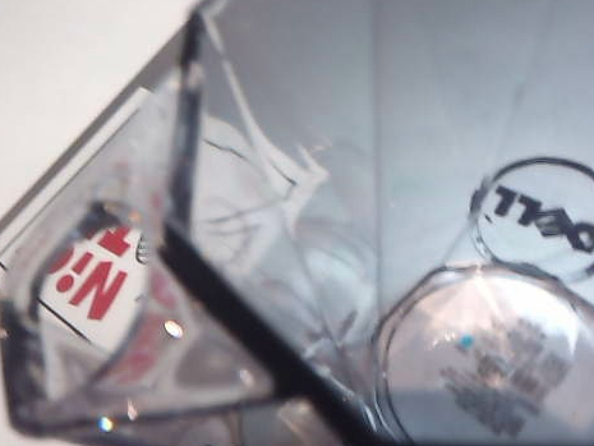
Input: In this picture, how far from the camera is pixel (x=0, y=380), in inches? Round it.
Output: 8
Input: How far away does pixel (x=144, y=136) sit from the point where this was shot, in inches? Round it.
Output: 9
Input: depth from camera for pixel (x=157, y=309)
Answer in inches. Round it.
Output: 7
Input: Which sits further from the lens, pixel (x=351, y=86) or pixel (x=248, y=21)?
Output: pixel (x=248, y=21)
Input: How far does pixel (x=0, y=380) sit from pixel (x=248, y=21), in inches? Round it.
Output: 6
